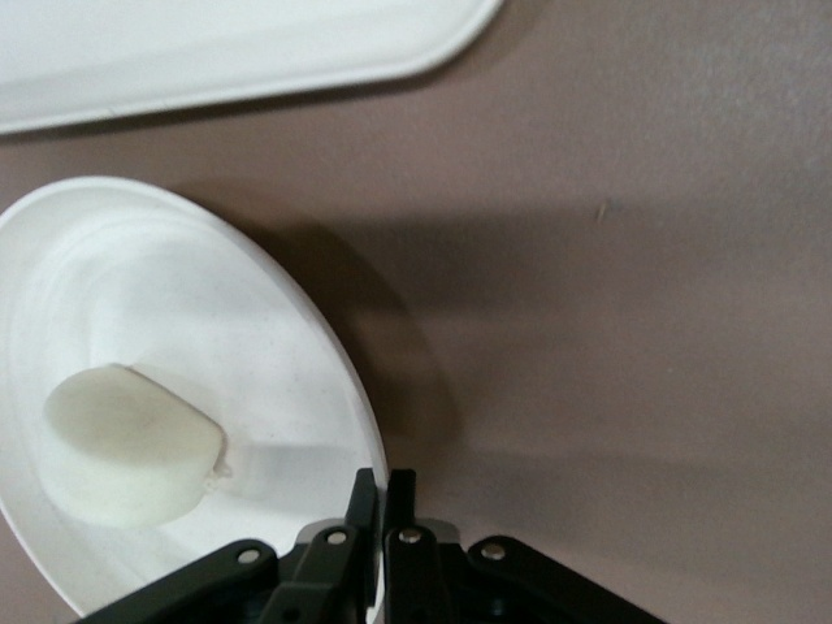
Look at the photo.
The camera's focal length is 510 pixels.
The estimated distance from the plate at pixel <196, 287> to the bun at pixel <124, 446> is 62 mm.
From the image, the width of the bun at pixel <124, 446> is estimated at 64 mm.
